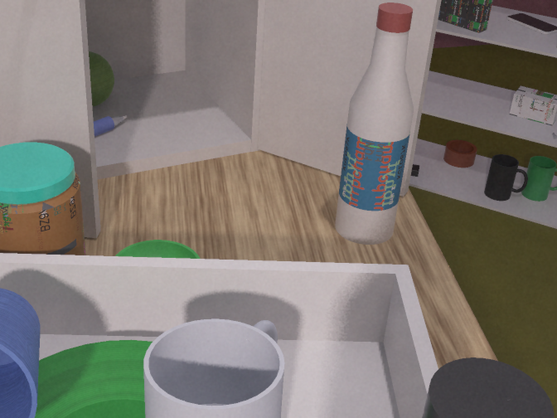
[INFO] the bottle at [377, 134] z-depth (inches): 28.8
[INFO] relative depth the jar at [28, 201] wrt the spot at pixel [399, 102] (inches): -4.1
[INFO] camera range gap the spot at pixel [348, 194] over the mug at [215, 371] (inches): 8.9
